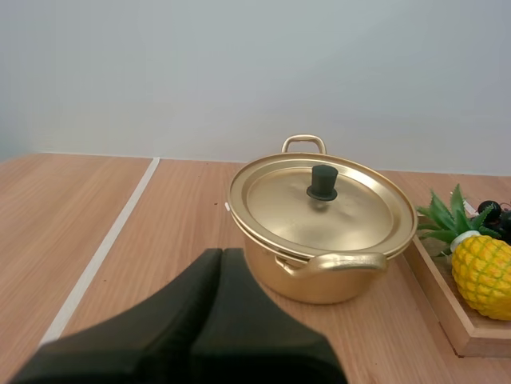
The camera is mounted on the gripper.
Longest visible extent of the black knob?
About 3.4 cm

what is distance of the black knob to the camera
About 27.4 cm

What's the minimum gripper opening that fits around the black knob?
About 2.1 cm

